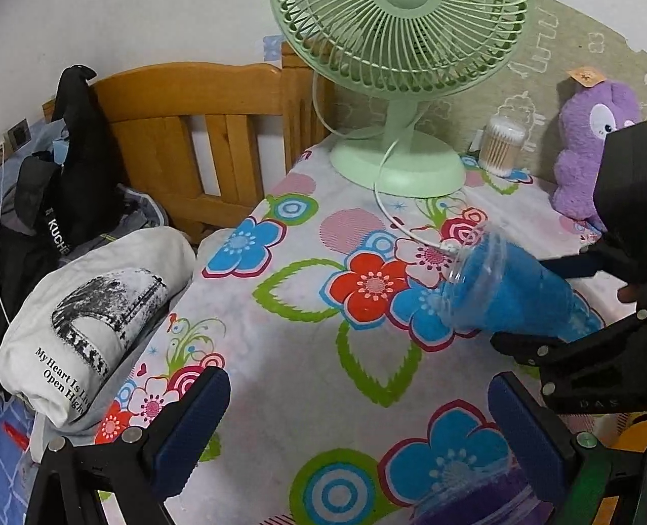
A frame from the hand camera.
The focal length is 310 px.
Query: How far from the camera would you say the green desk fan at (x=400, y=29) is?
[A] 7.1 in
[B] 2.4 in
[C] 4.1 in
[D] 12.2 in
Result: [A] 7.1 in
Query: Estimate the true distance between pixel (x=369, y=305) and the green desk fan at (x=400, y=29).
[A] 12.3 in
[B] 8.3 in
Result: [B] 8.3 in
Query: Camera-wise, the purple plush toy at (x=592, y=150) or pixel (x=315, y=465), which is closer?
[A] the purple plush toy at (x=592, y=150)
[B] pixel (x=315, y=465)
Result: [B] pixel (x=315, y=465)
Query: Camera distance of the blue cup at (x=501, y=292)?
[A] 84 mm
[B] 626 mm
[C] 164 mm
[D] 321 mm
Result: [C] 164 mm
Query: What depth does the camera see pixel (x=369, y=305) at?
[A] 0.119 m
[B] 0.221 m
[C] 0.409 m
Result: [B] 0.221 m
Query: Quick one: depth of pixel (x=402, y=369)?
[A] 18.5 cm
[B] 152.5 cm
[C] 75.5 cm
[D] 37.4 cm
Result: [A] 18.5 cm
